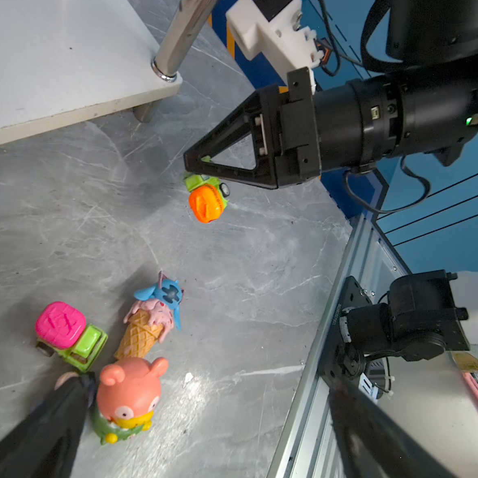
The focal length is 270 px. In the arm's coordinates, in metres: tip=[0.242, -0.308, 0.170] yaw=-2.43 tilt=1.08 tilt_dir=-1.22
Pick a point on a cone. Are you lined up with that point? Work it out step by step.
Cone: pixel (153, 318)
Spot straight below the gripper: (112, 397)
Offset right in the image ≈ 0.030 m
Offset up in the image ≈ 0.052 m
Image right, in the arm's axes = (cos(yaw), sin(yaw)) = (cos(-2.43), sin(-2.43)) = (-0.757, -0.653)
Image up, in the arm's axes = (-sin(yaw), cos(yaw)) = (0.653, -0.757)
Move = offset right × image right + offset up × image up = 0.030 × (-0.757, -0.653) + 0.052 × (0.653, -0.757) = (0.011, -0.059) m
Target = tip + move = (0.242, -0.308) + (0.011, -0.059) = (0.253, -0.367) m
Distance to move = √(0.011² + (-0.059)²) = 0.060 m
Lined up (within 0.02 m)? 0.060 ≥ 0.02, so no
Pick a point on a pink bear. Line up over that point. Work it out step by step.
Pink bear: pixel (130, 393)
Spot straight below the gripper: (112, 397)
Offset right in the image ≈ 0.010 m
Offset up in the image ≈ 0.001 m
Image right, in the arm's axes = (cos(yaw), sin(yaw)) = (cos(-2.43), sin(-2.43)) = (-0.757, -0.653)
Image up, in the arm's axes = (-sin(yaw), cos(yaw)) = (0.653, -0.757)
Move = offset right × image right + offset up × image up = 0.010 × (-0.757, -0.653) + 0.001 × (0.653, -0.757) = (-0.007, -0.007) m
Target = tip + move = (0.242, -0.308) + (-0.007, -0.007) = (0.235, -0.315) m
Distance to move = √((-0.007)² + (-0.007)²) = 0.010 m
Lined up before moving (within 0.02 m)? 0.010 < 0.02, so yes
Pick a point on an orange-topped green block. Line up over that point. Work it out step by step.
Orange-topped green block: pixel (206, 199)
Spot straight below the gripper: (112, 397)
Offset right in the image ≈ 0.047 m
Offset up in the image ≈ 0.138 m
Image right, in the arm's axes = (cos(yaw), sin(yaw)) = (cos(-2.43), sin(-2.43)) = (-0.757, -0.653)
Image up, in the arm's axes = (-sin(yaw), cos(yaw)) = (0.653, -0.757)
Move = offset right × image right + offset up × image up = 0.047 × (-0.757, -0.653) + 0.138 × (0.653, -0.757) = (0.055, -0.135) m
Target = tip + move = (0.242, -0.308) + (0.055, -0.135) = (0.297, -0.443) m
Distance to move = √(0.055² + (-0.135)²) = 0.146 m
Lined up before moving (within 0.02 m)? 0.146 ≥ 0.02, so no
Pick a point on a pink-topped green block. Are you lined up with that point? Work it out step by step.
Pink-topped green block: pixel (71, 334)
Spot straight below the gripper: (112, 397)
Offset right in the image ≈ -0.028 m
Offset up in the image ≈ 0.035 m
Image right, in the arm's axes = (cos(yaw), sin(yaw)) = (cos(-2.43), sin(-2.43)) = (-0.757, -0.653)
Image up, in the arm's axes = (-sin(yaw), cos(yaw)) = (0.653, -0.757)
Move = offset right × image right + offset up × image up = -0.028 × (-0.757, -0.653) + 0.035 × (0.653, -0.757) = (0.044, -0.008) m
Target = tip + move = (0.242, -0.308) + (0.044, -0.008) = (0.286, -0.316) m
Distance to move = √(0.044² + (-0.008)²) = 0.045 m
Lined up (within 0.02 m)? 0.045 ≥ 0.02, so no
